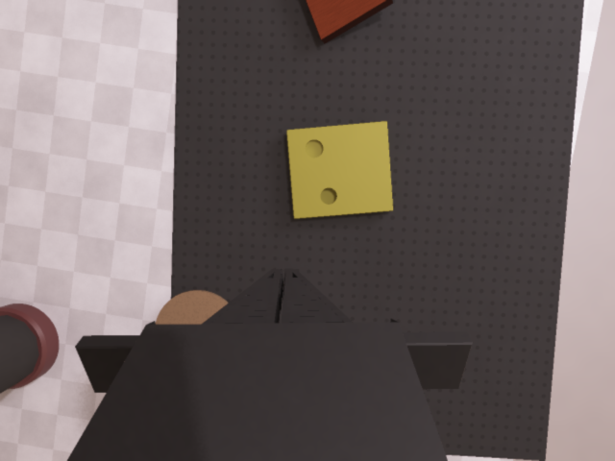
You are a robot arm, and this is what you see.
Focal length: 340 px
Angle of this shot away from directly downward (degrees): 3
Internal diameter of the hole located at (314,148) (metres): 0.02
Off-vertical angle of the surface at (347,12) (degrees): 71
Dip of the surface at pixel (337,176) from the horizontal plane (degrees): 0
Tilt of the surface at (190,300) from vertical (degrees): 90
